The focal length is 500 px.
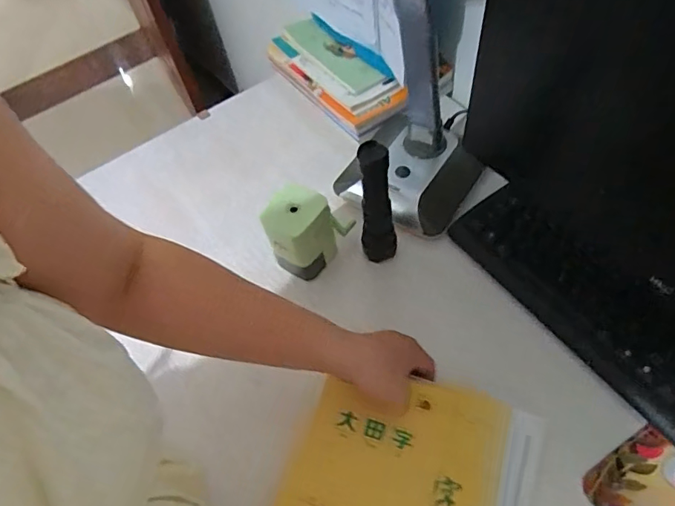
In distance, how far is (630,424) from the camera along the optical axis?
49.0 centimetres

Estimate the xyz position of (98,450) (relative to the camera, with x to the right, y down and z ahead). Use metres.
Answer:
(-0.119, 0.099, 0.250)

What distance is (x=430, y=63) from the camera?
0.536m

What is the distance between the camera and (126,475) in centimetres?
26.1

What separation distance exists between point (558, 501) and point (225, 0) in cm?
130.4

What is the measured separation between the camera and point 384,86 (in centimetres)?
74.0

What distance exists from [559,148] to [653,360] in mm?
246

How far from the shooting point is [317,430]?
503 mm

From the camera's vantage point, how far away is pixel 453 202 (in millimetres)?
627

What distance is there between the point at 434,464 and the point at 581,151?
0.373m

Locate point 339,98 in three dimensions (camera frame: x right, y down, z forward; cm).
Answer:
(0.3, -22.9, 74.2)

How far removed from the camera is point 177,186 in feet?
2.344

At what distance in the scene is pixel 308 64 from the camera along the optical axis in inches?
30.54

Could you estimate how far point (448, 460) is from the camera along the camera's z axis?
1.561 feet

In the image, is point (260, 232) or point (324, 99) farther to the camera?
point (324, 99)

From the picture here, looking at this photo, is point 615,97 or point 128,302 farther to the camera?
point 615,97

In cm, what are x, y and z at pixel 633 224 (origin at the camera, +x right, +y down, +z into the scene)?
(32.8, -3.2, 55.6)

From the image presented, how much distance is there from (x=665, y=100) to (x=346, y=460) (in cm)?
46.0

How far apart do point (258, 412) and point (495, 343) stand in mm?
271

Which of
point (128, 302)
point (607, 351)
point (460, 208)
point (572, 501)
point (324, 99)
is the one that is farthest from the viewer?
point (324, 99)

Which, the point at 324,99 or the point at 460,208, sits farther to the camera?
the point at 324,99

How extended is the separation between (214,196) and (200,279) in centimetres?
31.6

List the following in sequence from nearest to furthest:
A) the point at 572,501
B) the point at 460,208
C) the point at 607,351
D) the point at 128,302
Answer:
1. the point at 128,302
2. the point at 572,501
3. the point at 607,351
4. the point at 460,208
